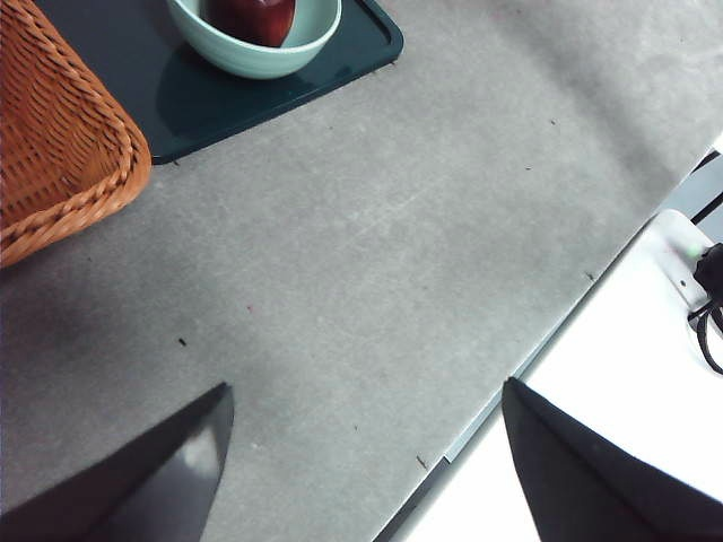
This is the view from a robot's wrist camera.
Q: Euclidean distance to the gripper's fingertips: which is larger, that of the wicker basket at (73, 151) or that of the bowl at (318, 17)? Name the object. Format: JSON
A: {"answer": "bowl"}
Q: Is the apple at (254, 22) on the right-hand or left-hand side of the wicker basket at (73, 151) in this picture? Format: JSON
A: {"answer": "right"}
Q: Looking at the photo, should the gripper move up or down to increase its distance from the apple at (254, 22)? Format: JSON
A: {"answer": "down"}
